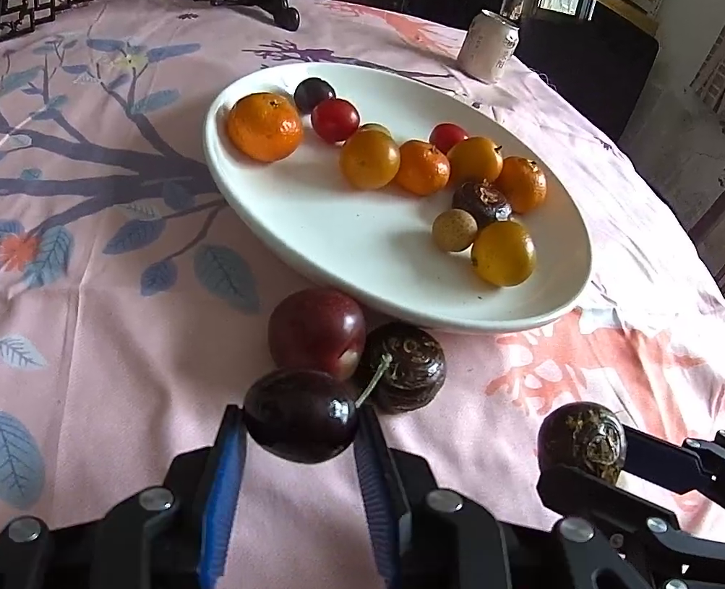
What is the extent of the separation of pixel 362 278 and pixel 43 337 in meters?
0.150

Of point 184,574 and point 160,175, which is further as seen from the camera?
point 160,175

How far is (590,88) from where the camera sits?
4.207 ft

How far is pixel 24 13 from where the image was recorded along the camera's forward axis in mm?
297

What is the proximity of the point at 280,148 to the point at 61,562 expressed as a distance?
22.7 centimetres

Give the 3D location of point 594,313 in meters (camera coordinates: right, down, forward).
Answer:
(0.160, 0.012, 0.274)

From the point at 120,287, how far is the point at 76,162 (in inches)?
4.36

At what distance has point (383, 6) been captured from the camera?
105.5 cm

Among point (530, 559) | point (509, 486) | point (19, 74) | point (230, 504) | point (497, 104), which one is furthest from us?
point (497, 104)

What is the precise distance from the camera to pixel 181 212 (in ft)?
0.719

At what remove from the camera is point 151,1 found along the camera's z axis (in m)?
0.430

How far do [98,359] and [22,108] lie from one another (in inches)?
9.67

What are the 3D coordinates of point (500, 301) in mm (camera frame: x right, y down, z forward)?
(77, 4, 238)

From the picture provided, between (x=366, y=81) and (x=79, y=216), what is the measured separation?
0.798 ft

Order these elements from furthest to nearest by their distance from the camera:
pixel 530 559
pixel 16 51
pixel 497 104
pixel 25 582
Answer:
pixel 497 104
pixel 16 51
pixel 530 559
pixel 25 582

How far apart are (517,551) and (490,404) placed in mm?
136

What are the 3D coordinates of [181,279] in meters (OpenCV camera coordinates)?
(-0.083, -0.007, 0.192)

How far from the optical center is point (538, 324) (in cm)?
19.7

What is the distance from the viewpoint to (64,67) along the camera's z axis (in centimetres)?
28.8

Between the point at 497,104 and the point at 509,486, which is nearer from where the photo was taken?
the point at 509,486

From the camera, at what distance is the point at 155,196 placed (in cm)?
22.1

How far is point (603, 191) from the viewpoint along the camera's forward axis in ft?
1.349

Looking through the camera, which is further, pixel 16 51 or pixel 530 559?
pixel 16 51
